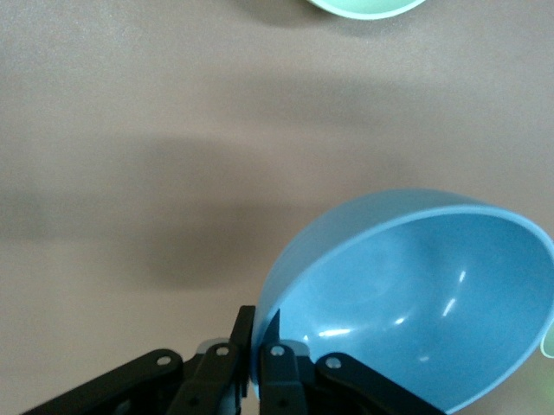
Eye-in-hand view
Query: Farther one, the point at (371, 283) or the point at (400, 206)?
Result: point at (371, 283)
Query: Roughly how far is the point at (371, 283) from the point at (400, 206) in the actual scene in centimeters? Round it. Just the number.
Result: 8
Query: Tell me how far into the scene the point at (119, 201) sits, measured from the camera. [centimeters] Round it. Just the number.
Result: 26
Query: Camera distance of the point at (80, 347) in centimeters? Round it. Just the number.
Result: 31
